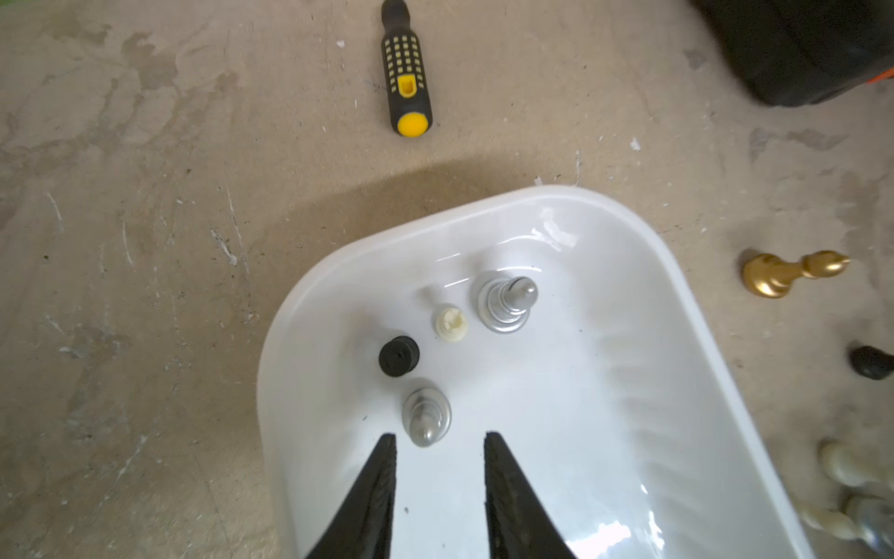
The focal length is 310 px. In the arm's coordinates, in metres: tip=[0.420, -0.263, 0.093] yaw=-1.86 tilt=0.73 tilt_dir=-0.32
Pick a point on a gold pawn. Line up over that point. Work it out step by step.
Gold pawn: at (768, 274)
Where the gripper would land: (439, 417)
Error right in the picture ≈ 0.190 m
Error up in the picture ≈ 0.070 m
Picture right, in the arm's axes = (cos(yaw), sin(yaw)) = (cos(-1.86), sin(-1.86)) = (-0.285, -0.958)
Picture up, in the arm's axes = (-sin(yaw), cos(yaw)) = (0.958, -0.285)
Move = error right × picture right + error up × picture up = 0.190 × (-0.285, -0.958) + 0.070 × (0.958, -0.285) = (0.013, -0.202) m
New position = tip + move = (0.420, -0.263) + (0.013, -0.202) = (0.433, -0.465) m
Distance to move = √(0.013² + (-0.202)²) = 0.202 m
Lined up already (within 0.02 m)? 0.202 ≥ 0.02, so no
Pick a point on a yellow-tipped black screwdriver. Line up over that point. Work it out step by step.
Yellow-tipped black screwdriver: at (402, 49)
Where the gripper would land: (439, 417)
Error right in the picture ≈ -0.023 m
Error up in the picture ≈ 0.196 m
Picture right, in the arm's axes = (cos(yaw), sin(yaw)) = (cos(-1.86), sin(-1.86)) = (-0.285, -0.958)
Picture up, in the arm's axes = (-sin(yaw), cos(yaw)) = (0.958, -0.285)
Move = error right × picture right + error up × picture up = -0.023 × (-0.285, -0.958) + 0.196 × (0.958, -0.285) = (0.194, -0.034) m
New position = tip + move = (0.420, -0.263) + (0.194, -0.034) = (0.614, -0.297) m
Distance to move = √(0.194² + (-0.034)²) = 0.197 m
Lined up already (within 0.02 m)? 0.197 ≥ 0.02, so no
